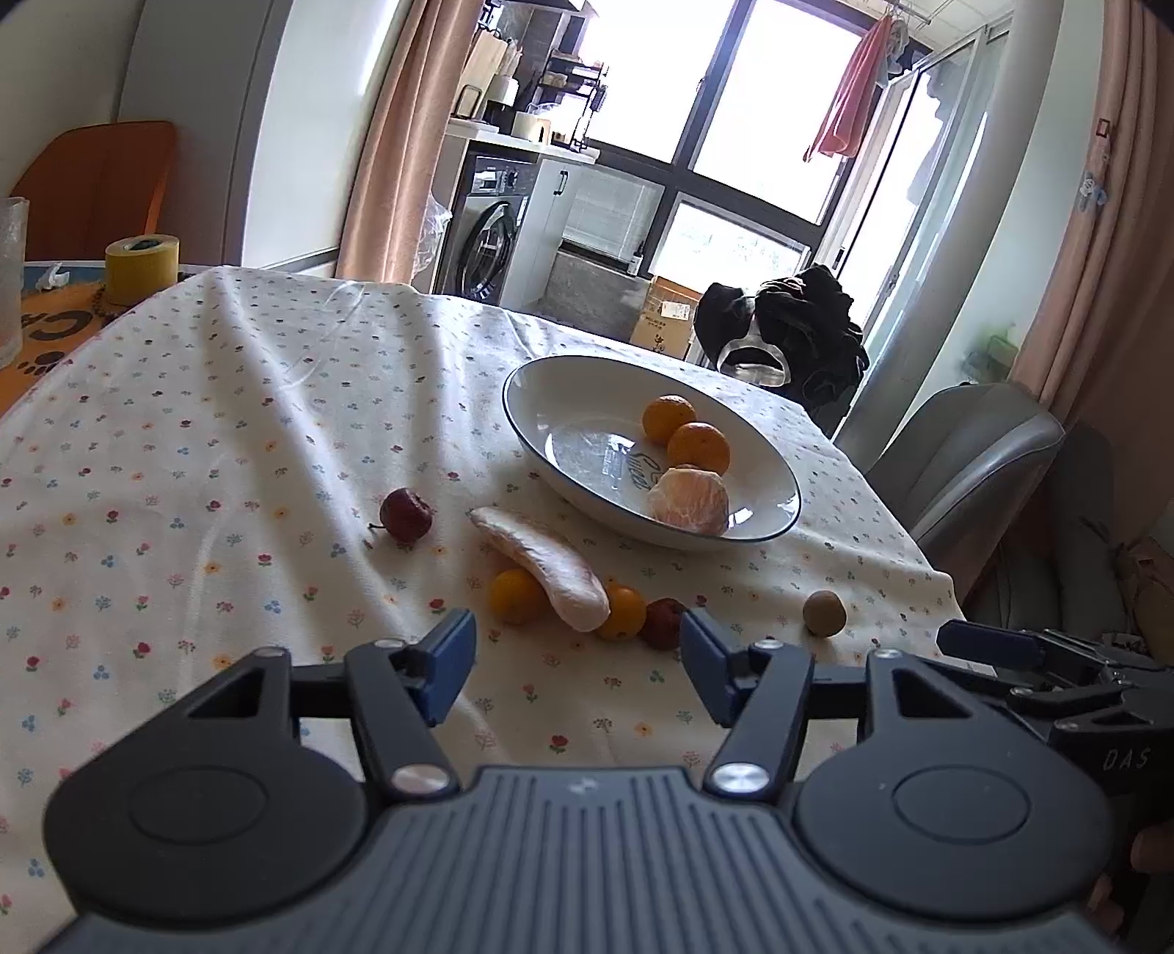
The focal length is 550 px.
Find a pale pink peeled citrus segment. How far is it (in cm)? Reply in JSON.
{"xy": [540, 558], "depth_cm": 23.2}
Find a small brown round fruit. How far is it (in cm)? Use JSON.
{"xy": [824, 613], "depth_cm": 29.1}
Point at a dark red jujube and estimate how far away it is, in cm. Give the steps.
Location: (665, 622)
Edge pixels: (656, 649), (670, 598)
Apparent size = sqrt((670 - 656)^2 + (649 - 598)^2) = 53 px
Actual size ≈ 2.5 cm
Distance from the camera = focal length * actual size / apparent size = 550 * 2.5 / 53 = 25.9 cm
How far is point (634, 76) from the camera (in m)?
2.282
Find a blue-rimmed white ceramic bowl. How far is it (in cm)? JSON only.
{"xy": [558, 382], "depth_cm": 39.0}
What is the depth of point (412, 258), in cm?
127.8
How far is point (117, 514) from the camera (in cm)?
19.5
